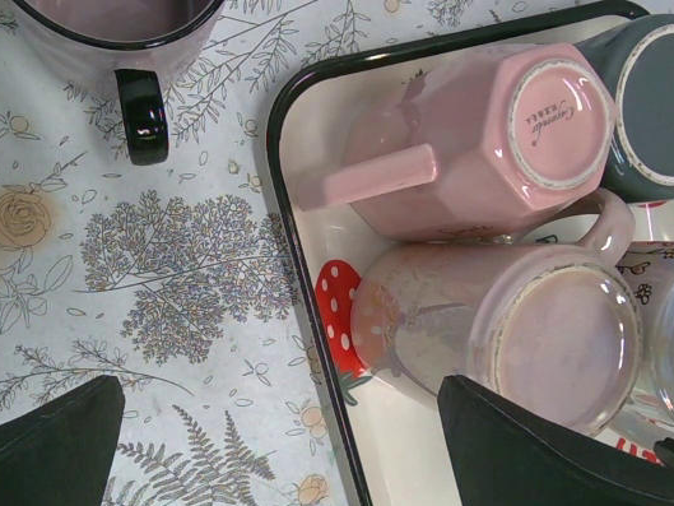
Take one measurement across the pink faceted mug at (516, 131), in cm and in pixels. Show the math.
True size ≈ 12.4 cm
Edges: (354, 209), (606, 89)
Size in the image = √((606 − 354)² + (209 − 89)²) = 279 px
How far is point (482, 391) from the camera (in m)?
0.128
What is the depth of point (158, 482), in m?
0.292
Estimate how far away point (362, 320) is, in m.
0.296
